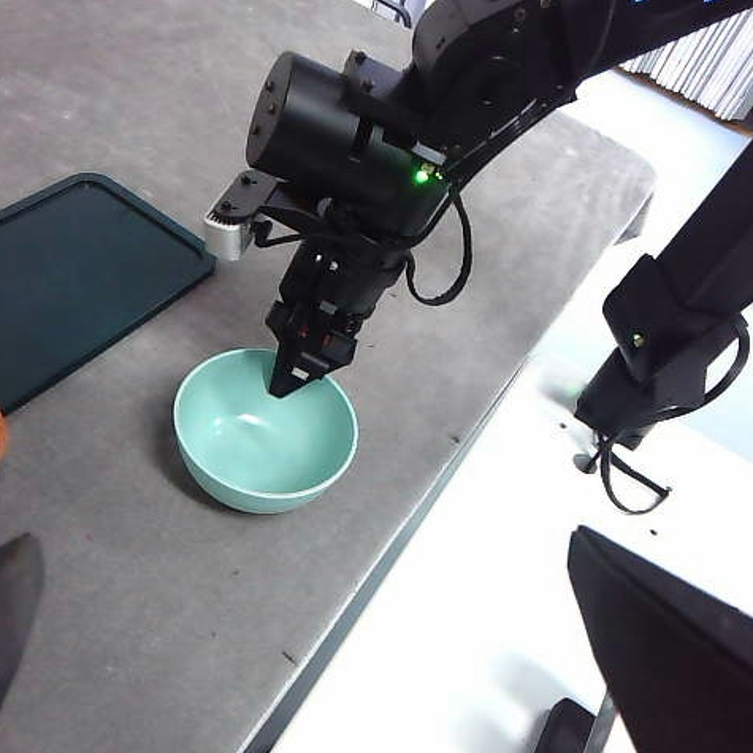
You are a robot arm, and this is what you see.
- In this picture, the bowl at (259, 451) is left of the gripper or right?
= left
- What's the forward offset of the bowl at (259, 451) from the fingertips along the tool axis? Give it in centimetres.
= 35.8
